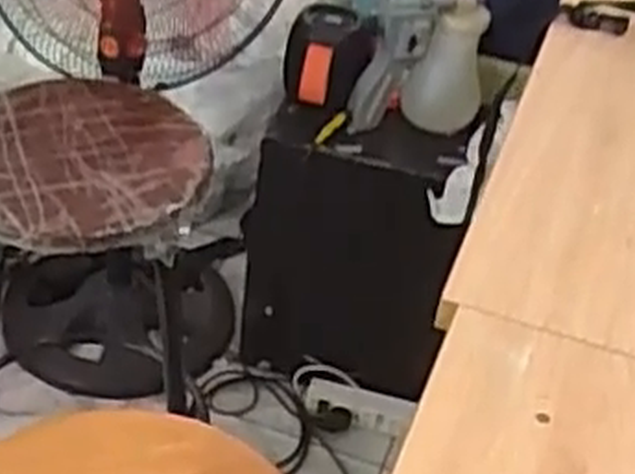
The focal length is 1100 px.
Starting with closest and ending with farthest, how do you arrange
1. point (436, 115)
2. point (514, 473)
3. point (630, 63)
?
point (514, 473) → point (630, 63) → point (436, 115)

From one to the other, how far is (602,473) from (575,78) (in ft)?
1.42

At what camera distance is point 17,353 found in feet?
5.33

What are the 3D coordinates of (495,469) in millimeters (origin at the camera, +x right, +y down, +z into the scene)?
(101, 133, 634)

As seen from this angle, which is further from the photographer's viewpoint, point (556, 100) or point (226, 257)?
point (226, 257)

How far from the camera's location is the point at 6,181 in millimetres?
1109

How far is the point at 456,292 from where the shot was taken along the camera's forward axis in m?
0.75

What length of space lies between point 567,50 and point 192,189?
1.253 feet

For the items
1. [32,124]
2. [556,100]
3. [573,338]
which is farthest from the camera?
[32,124]

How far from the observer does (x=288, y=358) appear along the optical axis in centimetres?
170.5

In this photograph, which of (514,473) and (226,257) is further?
(226,257)

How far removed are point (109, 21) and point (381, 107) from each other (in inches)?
14.93

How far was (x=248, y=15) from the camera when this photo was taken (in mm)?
1803

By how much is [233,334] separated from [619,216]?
91.6cm

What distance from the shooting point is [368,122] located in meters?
1.52

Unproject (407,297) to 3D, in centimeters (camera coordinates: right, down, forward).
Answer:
(12.7, 8.7, 158.5)

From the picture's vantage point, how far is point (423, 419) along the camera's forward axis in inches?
26.12

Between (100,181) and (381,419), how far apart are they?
2.334 ft

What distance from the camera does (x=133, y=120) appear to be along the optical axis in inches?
47.95

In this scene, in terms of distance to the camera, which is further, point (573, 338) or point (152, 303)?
point (152, 303)

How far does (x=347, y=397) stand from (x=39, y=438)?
34.37 inches

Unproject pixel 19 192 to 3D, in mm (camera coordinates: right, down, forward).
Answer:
(-301, -45, 1100)

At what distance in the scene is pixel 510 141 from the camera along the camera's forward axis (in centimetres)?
88.0
